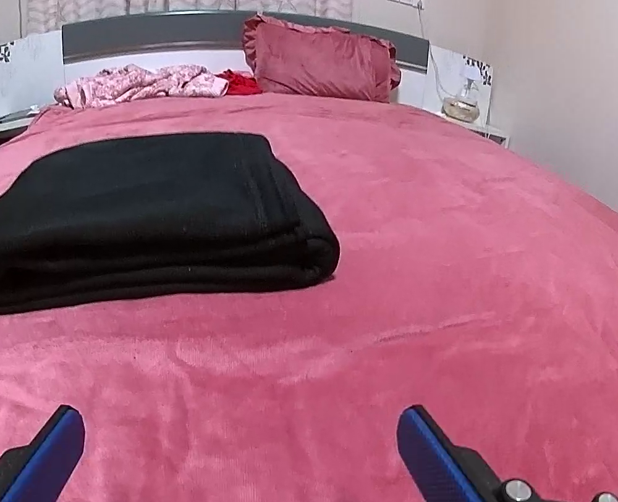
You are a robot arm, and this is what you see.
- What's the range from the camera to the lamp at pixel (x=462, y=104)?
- About 170.4 centimetres
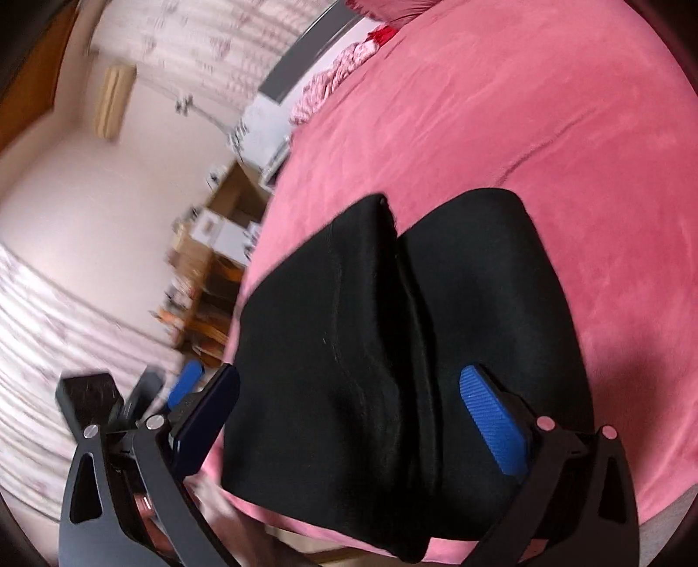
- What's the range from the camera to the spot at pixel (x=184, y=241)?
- About 136.9 centimetres
